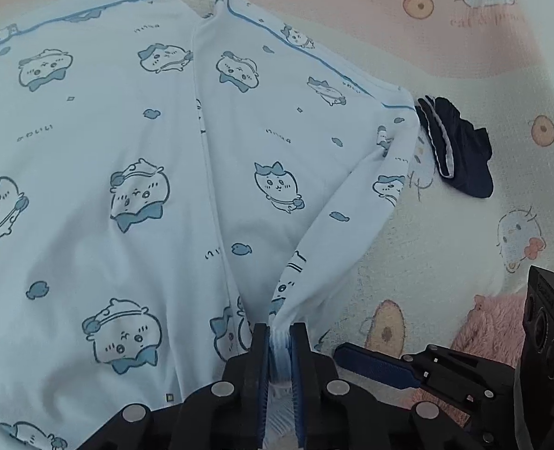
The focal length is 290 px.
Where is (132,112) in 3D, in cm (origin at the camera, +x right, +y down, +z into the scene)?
(-8.7, -7.1, 15.2)

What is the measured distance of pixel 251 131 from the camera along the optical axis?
19.2 centimetres

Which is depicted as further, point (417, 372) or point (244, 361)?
point (417, 372)

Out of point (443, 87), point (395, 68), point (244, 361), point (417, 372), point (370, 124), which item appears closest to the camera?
point (244, 361)

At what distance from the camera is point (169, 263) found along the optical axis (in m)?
0.139

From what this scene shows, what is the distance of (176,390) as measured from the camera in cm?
12.2

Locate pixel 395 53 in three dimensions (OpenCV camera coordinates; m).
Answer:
(0.193, -0.291, 0.390)

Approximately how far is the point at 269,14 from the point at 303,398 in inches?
12.93

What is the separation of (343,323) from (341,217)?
0.242ft

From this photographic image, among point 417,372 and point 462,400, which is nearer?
point 462,400

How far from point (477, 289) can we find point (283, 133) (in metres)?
0.329

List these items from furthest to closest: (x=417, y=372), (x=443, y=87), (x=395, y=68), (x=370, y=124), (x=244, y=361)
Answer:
1. (x=443, y=87)
2. (x=395, y=68)
3. (x=370, y=124)
4. (x=417, y=372)
5. (x=244, y=361)

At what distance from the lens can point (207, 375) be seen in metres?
0.130

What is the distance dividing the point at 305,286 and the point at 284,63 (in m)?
0.203

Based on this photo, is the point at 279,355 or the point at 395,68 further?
the point at 395,68

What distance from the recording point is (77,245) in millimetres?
119

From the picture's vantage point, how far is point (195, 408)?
0.200 ft

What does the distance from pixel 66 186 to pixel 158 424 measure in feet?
0.413

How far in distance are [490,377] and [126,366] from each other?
0.195 metres

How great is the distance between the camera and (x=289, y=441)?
0.145 metres

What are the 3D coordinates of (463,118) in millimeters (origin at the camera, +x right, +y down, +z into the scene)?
(355, -217, 447)

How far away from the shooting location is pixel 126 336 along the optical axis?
0.390 ft

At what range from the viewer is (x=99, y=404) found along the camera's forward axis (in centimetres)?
10.0
